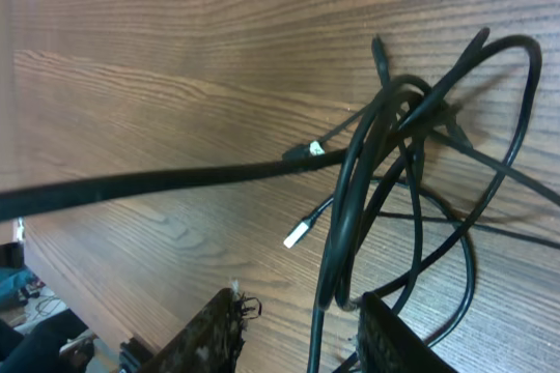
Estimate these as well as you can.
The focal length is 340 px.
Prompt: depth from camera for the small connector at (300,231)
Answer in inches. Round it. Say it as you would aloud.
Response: eleven inches

